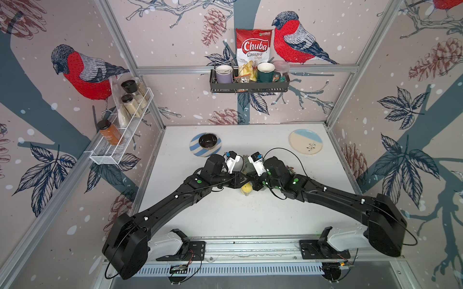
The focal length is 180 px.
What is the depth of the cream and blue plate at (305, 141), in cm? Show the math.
Edge pixels: (288, 141), (322, 141)
Actual size ~ 21.9 cm
Size in pixels = 322 - 288 = 34 px
Depth = focal length * actual size / size in pixels = 180 * 21.9 / 34 = 115.9 cm
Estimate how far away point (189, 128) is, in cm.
122.1
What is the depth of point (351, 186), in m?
0.95
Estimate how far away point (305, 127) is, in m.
1.23
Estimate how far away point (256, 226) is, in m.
0.81
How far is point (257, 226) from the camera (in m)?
0.81
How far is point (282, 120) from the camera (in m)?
1.29
